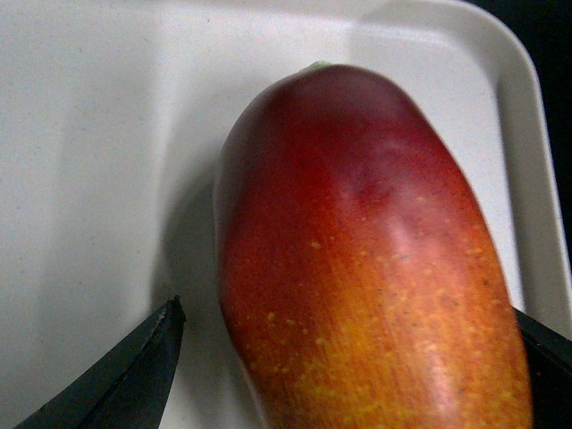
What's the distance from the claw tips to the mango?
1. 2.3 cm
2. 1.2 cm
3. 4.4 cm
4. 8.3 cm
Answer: 3.
